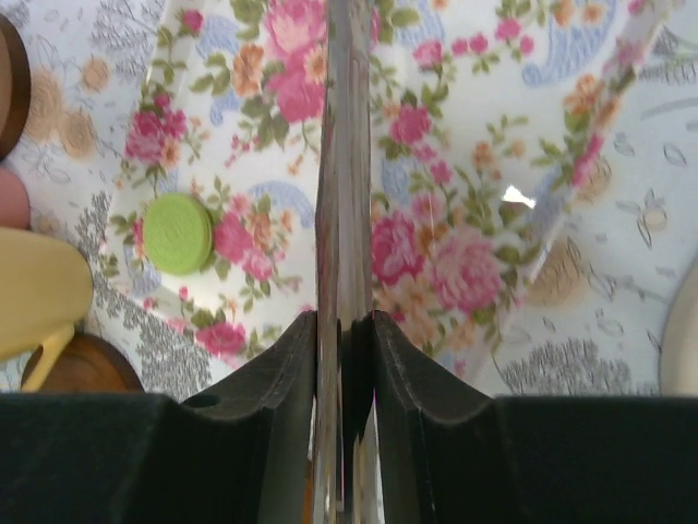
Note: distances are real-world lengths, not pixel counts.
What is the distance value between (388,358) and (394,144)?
117 millimetres

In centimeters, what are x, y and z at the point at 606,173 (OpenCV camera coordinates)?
(9.9, -3.6, 16.3)

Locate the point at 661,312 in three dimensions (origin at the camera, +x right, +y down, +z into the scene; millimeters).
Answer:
(117, 17, 159)

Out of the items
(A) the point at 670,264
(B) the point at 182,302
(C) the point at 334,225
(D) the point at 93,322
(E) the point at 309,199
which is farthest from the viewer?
(D) the point at 93,322

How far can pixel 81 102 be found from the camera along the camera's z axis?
26.5cm

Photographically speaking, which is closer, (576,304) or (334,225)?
(334,225)

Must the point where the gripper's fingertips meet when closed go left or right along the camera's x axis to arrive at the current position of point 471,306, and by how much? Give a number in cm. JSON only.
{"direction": "right", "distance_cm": 5.3}

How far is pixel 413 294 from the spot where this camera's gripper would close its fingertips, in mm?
52

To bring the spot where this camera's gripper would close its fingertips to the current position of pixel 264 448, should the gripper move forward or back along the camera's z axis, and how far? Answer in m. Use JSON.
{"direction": "back", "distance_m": 0.095}

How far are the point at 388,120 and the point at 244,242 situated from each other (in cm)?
9.4

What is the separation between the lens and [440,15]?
0.177m

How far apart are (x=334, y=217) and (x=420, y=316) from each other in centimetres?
7.7

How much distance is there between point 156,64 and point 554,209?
0.206 meters

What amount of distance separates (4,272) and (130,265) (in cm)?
5.8

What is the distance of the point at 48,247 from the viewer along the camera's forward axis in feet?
0.816

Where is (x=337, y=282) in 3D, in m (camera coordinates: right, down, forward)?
(-0.004, 0.005, 0.130)

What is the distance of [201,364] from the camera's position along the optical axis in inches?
9.56

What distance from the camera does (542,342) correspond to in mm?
175

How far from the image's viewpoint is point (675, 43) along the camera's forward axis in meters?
0.152

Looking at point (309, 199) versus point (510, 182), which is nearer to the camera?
point (510, 182)

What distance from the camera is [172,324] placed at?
0.225 meters

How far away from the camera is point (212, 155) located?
22.6 centimetres

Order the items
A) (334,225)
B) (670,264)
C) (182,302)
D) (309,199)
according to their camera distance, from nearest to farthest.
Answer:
(334,225) < (670,264) < (309,199) < (182,302)

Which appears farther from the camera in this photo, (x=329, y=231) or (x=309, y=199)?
(x=309, y=199)

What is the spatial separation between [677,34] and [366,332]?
0.153 metres

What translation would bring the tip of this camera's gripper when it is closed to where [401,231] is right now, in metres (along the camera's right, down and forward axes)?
(0.025, -0.035, 0.042)

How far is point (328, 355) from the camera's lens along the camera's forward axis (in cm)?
12.5
